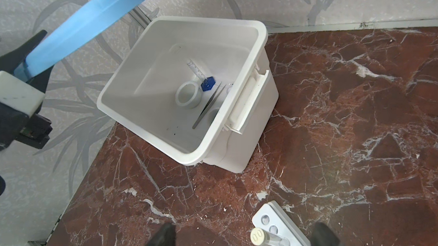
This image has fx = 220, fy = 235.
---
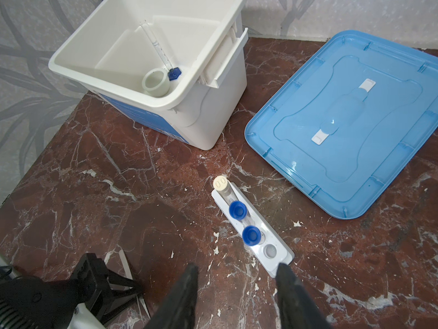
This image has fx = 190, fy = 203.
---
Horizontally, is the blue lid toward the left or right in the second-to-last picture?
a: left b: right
a: left
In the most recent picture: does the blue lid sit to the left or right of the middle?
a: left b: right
b: right
